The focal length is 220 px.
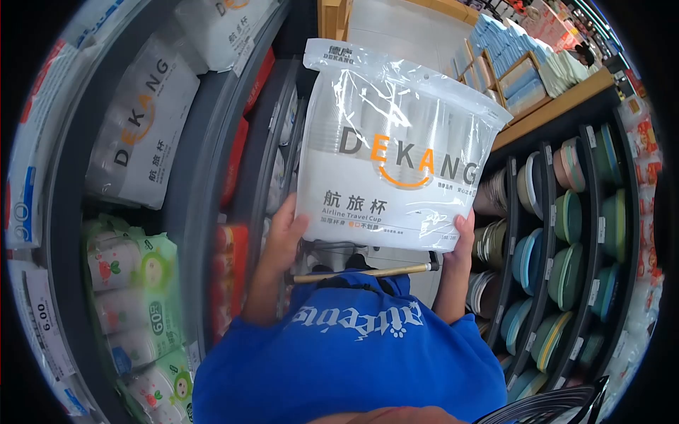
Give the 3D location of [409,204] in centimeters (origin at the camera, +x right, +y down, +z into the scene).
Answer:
(10.1, -2.2, 29.4)

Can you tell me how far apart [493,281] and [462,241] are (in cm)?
120.2

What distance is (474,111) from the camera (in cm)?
27.8

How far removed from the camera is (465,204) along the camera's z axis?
0.308 meters

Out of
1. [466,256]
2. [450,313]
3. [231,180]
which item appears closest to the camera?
[466,256]

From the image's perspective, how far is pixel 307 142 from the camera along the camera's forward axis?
0.923ft

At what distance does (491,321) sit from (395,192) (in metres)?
1.375

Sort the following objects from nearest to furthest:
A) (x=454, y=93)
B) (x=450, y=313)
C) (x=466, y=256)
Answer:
1. (x=454, y=93)
2. (x=466, y=256)
3. (x=450, y=313)

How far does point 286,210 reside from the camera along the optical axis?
335mm

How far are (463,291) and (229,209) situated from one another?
2.214 ft

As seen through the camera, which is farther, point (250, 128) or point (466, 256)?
point (250, 128)

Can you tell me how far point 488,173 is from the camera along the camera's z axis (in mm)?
1282

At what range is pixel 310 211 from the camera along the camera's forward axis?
0.975 ft

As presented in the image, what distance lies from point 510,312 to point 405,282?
0.856 meters

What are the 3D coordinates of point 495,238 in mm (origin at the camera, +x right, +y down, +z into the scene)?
(1061, 125, 1182)

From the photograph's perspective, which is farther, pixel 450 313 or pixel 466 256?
pixel 450 313

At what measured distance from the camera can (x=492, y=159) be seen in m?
1.160

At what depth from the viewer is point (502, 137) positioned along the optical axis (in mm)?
961

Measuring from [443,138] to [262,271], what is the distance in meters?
0.350

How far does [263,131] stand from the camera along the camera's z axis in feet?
2.030

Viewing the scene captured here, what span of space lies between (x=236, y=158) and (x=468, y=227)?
2.066ft

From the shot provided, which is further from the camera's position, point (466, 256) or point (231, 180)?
point (231, 180)

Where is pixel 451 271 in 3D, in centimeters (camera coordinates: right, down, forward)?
(23.1, 10.5, 39.2)
